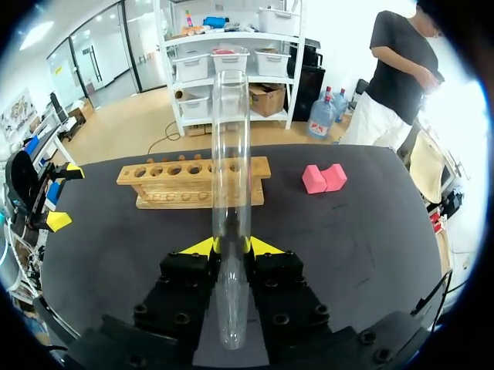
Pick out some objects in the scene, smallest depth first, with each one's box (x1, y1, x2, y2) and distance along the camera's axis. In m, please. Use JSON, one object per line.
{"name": "white plastic storage bin", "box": [220, 94, 240, 122], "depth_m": 0.099}
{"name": "wooden test tube rack", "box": [117, 156, 271, 209], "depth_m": 0.273}
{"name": "pink block", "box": [302, 165, 327, 194], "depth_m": 0.273}
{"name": "pink block", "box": [320, 163, 347, 192], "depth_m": 0.279}
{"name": "white plastic storage bin", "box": [211, 52, 250, 73], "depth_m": 1.019}
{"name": "white plastic storage bin", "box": [174, 52, 209, 82], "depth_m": 1.055}
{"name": "white plastic storage bin", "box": [255, 51, 291, 77], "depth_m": 1.107}
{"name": "white metal shelf", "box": [169, 66, 294, 90], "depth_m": 1.269}
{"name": "blue water jug", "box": [308, 94, 337, 139], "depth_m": 1.349}
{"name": "cardboard box", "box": [249, 83, 286, 117], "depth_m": 1.361}
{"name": "white plastic storage bin", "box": [178, 87, 210, 119], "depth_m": 1.375}
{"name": "blue water jug", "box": [332, 88, 348, 123], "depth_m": 1.548}
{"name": "white metal shelf", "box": [181, 109, 287, 126], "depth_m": 1.572}
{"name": "cardboard box", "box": [187, 125, 206, 136], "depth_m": 1.647}

